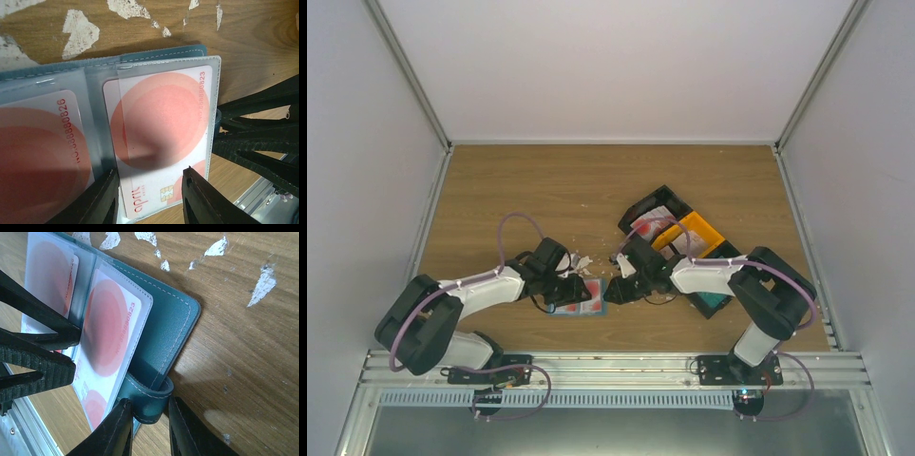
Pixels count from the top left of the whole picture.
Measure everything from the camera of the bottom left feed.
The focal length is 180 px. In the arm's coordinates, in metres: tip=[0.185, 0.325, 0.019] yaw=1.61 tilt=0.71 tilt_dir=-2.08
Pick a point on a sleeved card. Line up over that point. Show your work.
Sleeved card: pixel (110, 330)
Where the gripper would land: (151, 407)
Offset right in the image ~ -0.019 m
Offset up in the image ~ 0.040 m
Image right, in the arm's axes = (cos(yaw), sin(yaw)) = (cos(1.61), sin(1.61)) = (-0.039, 0.999)
Image up, in the arm's axes = (-sin(yaw), cos(yaw)) = (-0.999, -0.039)
Move = offset right * image right + offset up * image up = -0.019 * (-0.039, 0.999) + 0.040 * (-0.999, -0.039) = (-0.039, -0.021) m
Target = tip + move = (0.185, 0.325) + (-0.039, -0.021) = (0.146, 0.304) m
Distance to move = sqrt((-0.039)**2 + (-0.021)**2) = 0.044 m
Lined up already (within 0.02 m)? 0.044 >= 0.02, so no
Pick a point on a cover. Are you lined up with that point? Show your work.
Cover: pixel (168, 325)
Where the gripper would land: (151, 407)
Offset right in the image ~ 0.009 m
Offset up in the image ~ 0.043 m
Image right, in the arm's axes = (cos(yaw), sin(yaw)) = (cos(1.61), sin(1.61)) = (-0.039, 0.999)
Image up, in the arm's axes = (-sin(yaw), cos(yaw)) = (-0.999, -0.039)
Move = offset right * image right + offset up * image up = 0.009 * (-0.039, 0.999) + 0.043 * (-0.999, -0.039) = (-0.043, 0.007) m
Target = tip + move = (0.185, 0.325) + (-0.043, 0.007) = (0.142, 0.332) m
Distance to move = sqrt((-0.043)**2 + 0.007**2) = 0.044 m
Lined up (within 0.02 m)? 0.044 >= 0.02, so no
